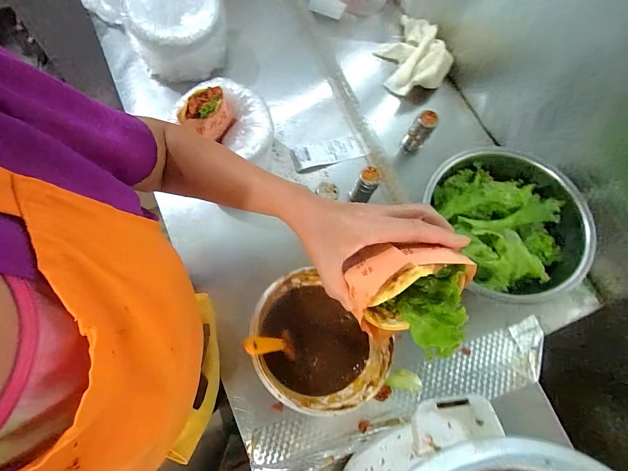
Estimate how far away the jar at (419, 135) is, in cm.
63.0
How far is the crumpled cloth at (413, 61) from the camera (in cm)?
70.0
